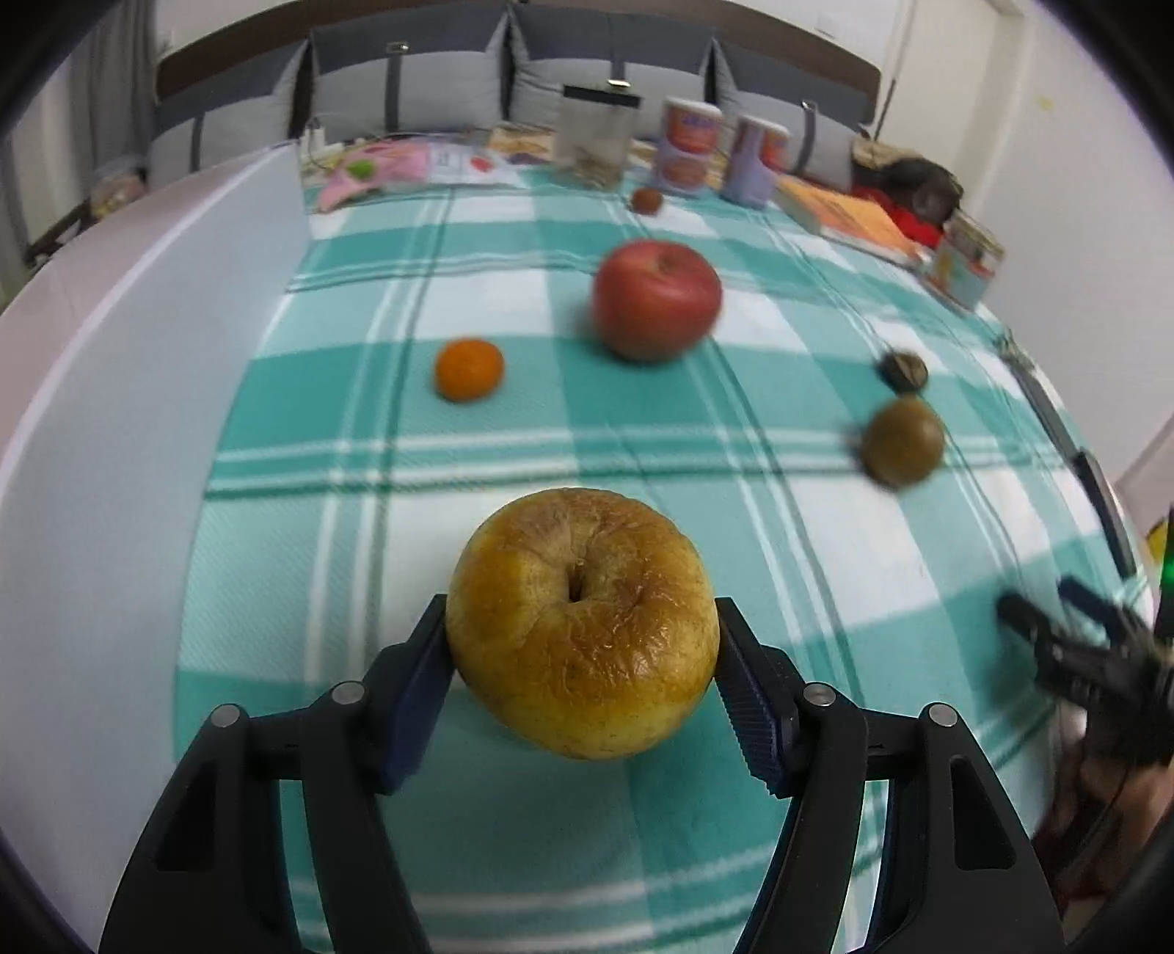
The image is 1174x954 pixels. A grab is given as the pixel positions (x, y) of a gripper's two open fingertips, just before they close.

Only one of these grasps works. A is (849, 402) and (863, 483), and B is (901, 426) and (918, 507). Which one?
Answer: B

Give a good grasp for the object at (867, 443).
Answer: [[851, 412], [935, 499]]

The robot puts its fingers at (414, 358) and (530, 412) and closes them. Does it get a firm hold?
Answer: Yes

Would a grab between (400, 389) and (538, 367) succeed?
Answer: Yes

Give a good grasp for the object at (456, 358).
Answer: [[407, 368], [535, 399]]

